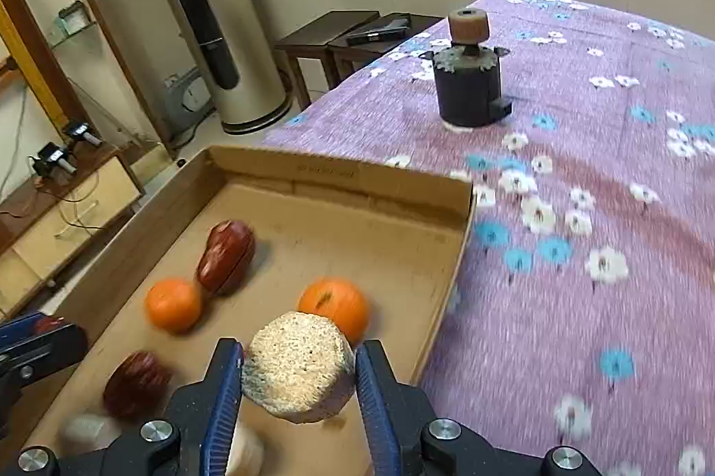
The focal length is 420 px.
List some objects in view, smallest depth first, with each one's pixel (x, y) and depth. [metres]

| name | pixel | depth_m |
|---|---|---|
| white round object | [85, 432] | 0.181 |
| orange fruit | [339, 301] | 0.201 |
| orange fruit | [172, 305] | 0.231 |
| dark wooden stool | [347, 57] | 1.293 |
| dark wooden stool | [311, 41] | 1.379 |

